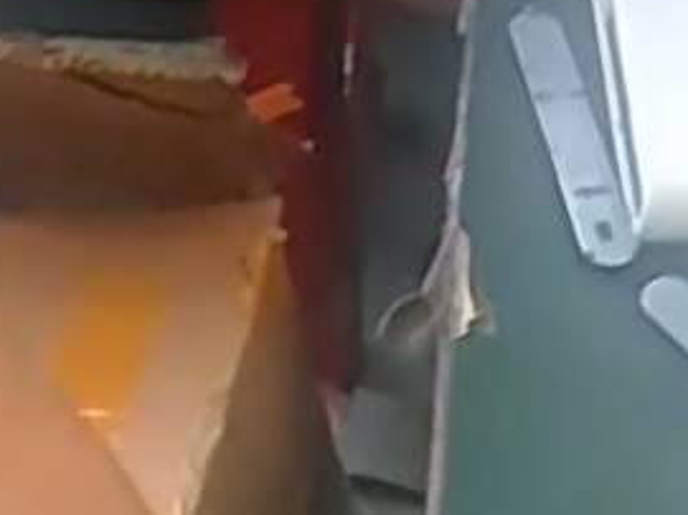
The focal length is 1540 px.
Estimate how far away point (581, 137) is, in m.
0.425
